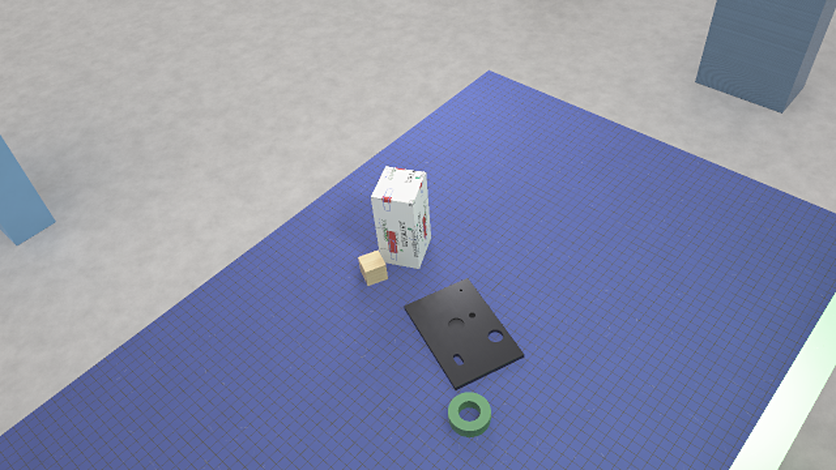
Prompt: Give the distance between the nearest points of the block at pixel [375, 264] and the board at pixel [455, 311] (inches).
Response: about 3 inches

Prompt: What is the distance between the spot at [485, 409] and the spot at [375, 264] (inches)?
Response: about 12 inches

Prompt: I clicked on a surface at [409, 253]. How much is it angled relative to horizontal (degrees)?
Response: about 90°

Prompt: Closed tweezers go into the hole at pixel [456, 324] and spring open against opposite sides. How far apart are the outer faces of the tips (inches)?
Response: about 1 inch

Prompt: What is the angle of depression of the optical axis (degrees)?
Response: about 46°

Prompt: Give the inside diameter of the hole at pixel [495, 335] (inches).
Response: about 1 inch

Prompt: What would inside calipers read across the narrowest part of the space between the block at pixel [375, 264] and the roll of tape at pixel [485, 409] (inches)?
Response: about 10 inches

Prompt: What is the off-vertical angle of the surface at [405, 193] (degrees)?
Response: about 90°

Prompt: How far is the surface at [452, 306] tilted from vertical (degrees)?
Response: about 90°

